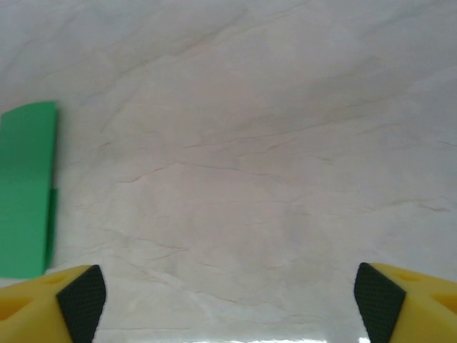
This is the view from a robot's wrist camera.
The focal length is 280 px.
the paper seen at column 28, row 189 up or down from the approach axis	down
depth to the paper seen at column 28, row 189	12.4 inches
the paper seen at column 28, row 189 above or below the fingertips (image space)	above
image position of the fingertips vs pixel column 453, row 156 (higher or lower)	lower
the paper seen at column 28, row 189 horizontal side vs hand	left
